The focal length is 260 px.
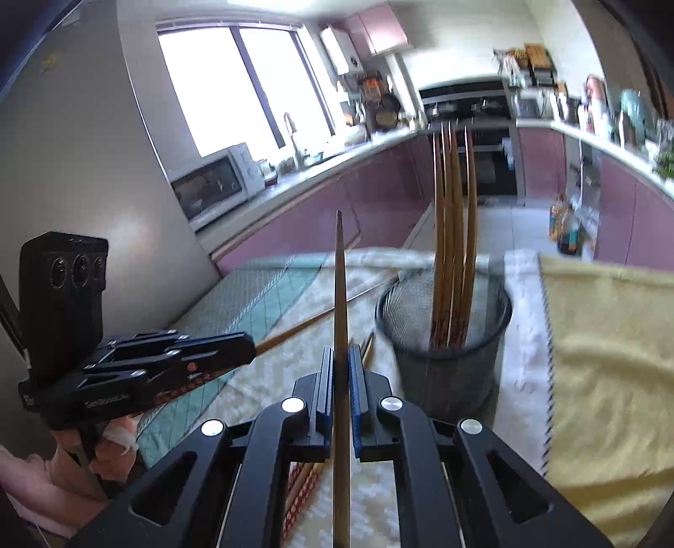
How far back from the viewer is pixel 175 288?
504 millimetres

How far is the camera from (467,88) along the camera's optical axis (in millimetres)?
1638

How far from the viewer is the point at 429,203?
7.431 feet

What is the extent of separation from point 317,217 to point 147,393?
98.8cm

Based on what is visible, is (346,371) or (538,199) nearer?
(346,371)

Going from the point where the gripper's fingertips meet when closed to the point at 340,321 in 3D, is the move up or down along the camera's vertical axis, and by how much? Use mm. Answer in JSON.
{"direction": "up", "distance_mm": 21}

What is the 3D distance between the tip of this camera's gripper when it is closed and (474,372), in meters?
0.082

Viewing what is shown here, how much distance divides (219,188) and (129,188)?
1.629 ft

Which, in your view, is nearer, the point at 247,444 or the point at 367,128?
the point at 247,444

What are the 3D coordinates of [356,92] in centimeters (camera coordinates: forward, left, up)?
(199.7, -17.7, 196.4)

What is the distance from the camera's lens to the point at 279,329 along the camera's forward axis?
0.349 metres

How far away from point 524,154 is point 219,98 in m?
2.332

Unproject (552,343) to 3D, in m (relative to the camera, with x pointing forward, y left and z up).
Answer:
(0.179, -0.203, -0.050)

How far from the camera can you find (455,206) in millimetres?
162

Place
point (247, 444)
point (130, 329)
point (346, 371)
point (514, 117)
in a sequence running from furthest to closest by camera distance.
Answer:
1. point (514, 117)
2. point (130, 329)
3. point (346, 371)
4. point (247, 444)

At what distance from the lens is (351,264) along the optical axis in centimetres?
40.7

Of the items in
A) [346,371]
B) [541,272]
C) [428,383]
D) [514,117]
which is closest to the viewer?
[346,371]

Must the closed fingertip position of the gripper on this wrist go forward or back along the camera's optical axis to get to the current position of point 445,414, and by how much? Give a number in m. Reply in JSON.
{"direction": "forward", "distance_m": 0.037}

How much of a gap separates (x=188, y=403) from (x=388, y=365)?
0.855 ft

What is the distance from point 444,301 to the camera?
0.555 feet

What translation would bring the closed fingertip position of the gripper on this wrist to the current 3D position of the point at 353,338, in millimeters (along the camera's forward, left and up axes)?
(161, -15, -17)

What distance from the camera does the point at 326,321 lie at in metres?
0.328

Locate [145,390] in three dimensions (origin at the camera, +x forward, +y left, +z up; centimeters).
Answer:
(9.0, 9.1, -4.7)

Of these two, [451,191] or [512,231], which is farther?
[512,231]

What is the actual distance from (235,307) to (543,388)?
0.461 m

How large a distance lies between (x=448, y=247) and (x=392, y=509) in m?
0.190

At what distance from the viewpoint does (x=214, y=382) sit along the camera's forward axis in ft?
0.974
